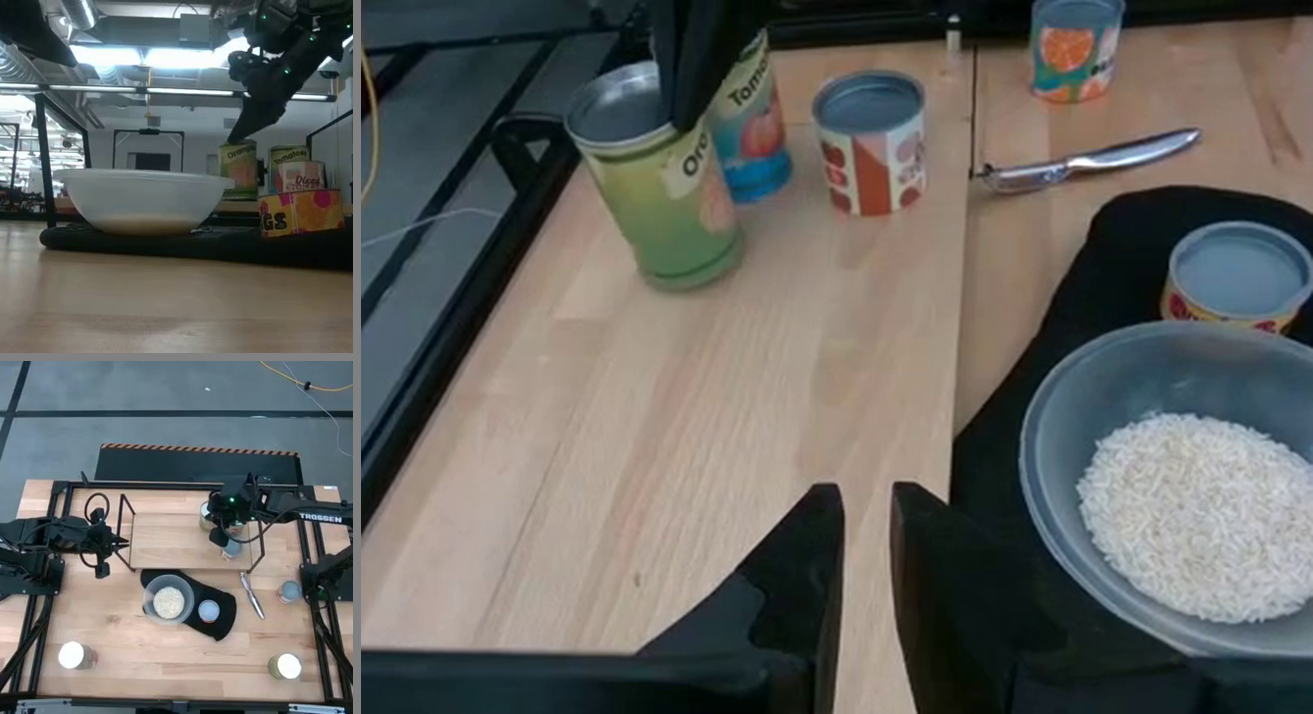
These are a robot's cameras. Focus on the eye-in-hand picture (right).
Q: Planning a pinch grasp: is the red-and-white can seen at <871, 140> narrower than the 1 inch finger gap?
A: no
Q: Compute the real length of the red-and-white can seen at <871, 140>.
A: Probably 3.3 inches.
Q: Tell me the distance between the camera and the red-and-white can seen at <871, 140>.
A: The camera is 15.1 inches from the red-and-white can seen at <871, 140>.
